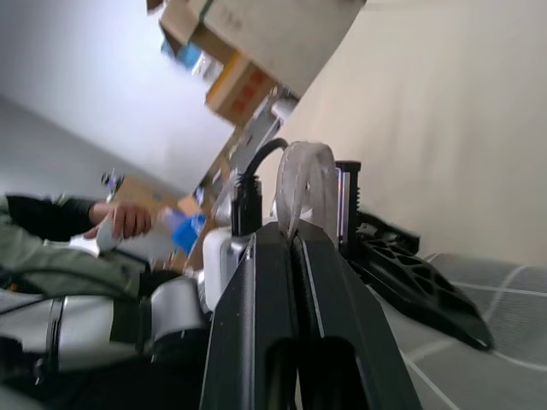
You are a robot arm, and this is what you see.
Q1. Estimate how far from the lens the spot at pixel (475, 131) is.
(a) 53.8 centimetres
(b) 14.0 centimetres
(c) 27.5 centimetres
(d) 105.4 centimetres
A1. (c)

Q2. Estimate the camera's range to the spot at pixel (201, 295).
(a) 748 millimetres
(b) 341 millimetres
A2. (b)

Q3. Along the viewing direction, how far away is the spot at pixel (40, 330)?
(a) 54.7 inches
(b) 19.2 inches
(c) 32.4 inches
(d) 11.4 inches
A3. (d)

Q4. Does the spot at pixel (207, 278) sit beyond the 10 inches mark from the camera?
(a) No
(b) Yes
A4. (a)

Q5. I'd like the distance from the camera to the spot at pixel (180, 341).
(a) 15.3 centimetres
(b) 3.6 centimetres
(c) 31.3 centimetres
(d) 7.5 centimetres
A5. (c)

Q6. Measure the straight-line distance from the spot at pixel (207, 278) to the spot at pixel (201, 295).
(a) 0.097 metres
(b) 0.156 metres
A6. (b)

